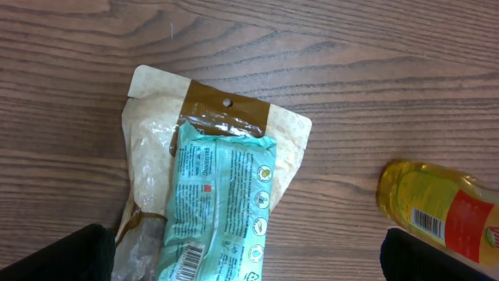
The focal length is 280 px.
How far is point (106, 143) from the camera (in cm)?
22.4
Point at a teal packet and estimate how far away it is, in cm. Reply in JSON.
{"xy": [209, 265], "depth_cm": 19.7}
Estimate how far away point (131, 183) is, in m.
0.205
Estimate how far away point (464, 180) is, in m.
0.217
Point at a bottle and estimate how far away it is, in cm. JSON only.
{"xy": [436, 201], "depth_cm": 22.0}
